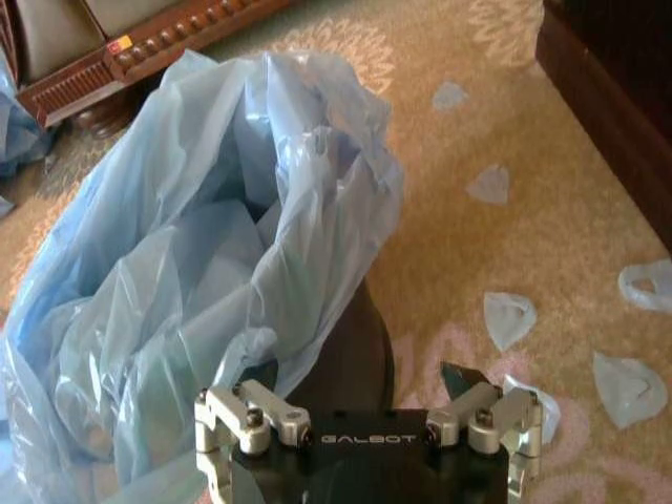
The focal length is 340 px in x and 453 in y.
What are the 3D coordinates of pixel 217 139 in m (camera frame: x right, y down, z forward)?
(-0.091, -0.067, 0.256)

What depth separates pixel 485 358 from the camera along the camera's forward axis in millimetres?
398

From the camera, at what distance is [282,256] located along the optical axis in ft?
0.66

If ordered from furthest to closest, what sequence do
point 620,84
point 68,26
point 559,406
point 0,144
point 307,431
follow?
point 0,144 > point 68,26 > point 620,84 > point 559,406 > point 307,431

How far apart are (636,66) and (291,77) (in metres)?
0.43

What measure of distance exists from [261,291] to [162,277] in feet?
0.24

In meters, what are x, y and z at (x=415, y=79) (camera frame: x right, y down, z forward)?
(0.147, -0.259, 0.658)

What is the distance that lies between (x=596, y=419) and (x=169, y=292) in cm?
40.4

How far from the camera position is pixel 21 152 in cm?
97.3

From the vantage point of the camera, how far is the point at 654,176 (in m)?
0.39

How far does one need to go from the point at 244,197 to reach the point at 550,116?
485 millimetres

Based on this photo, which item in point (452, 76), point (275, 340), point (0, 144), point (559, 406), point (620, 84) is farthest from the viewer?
point (0, 144)

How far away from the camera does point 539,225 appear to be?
0.45 m

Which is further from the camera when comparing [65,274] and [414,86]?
[414,86]

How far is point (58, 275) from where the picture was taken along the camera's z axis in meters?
0.23

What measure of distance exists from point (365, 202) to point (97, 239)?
193 mm

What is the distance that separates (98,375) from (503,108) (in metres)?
0.59

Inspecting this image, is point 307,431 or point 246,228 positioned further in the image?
point 246,228

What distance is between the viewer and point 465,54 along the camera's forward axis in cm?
64.6

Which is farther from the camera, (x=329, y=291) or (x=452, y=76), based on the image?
(x=452, y=76)

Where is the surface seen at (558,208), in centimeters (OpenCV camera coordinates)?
(29.2, -4.9, 45.2)

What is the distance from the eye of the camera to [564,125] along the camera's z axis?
50.8cm

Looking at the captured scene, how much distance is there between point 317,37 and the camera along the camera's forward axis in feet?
2.76
